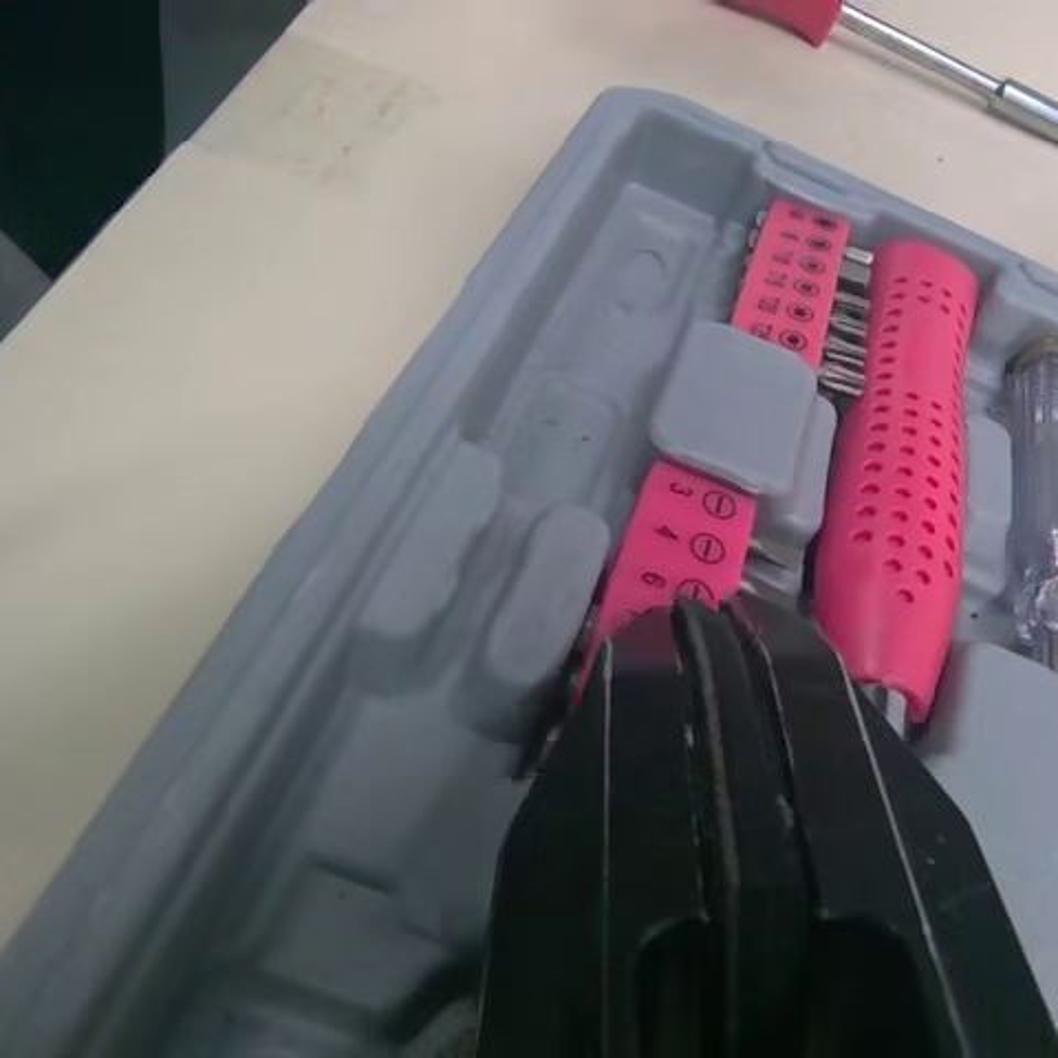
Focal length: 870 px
The range from the camera to the pink driver handle near (895, 512) is 5 in.
